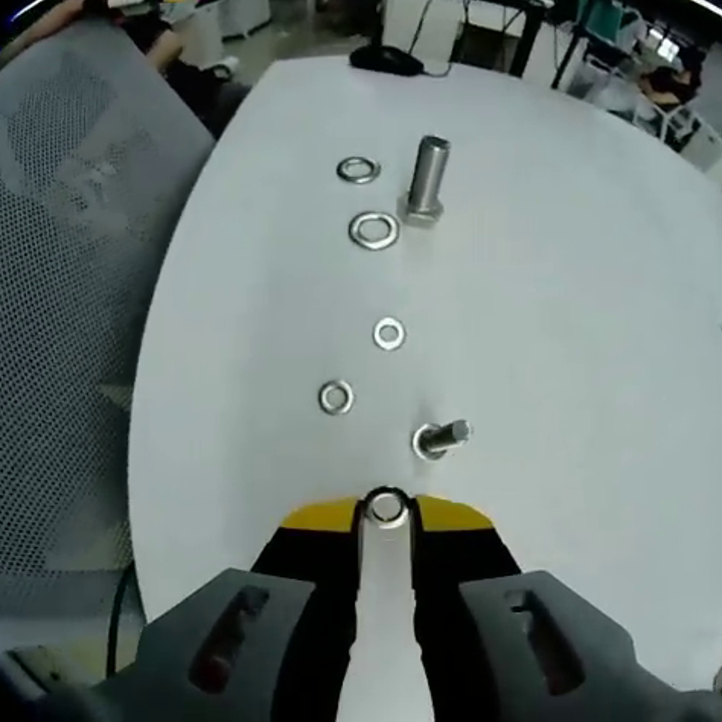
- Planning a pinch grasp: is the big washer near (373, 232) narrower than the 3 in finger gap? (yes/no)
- yes
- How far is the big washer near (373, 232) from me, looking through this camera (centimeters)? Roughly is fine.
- 22 cm
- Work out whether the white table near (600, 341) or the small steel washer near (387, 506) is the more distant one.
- the white table
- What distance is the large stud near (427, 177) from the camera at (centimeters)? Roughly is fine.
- 18 cm
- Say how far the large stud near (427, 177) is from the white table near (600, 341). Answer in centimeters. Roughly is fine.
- 17 cm
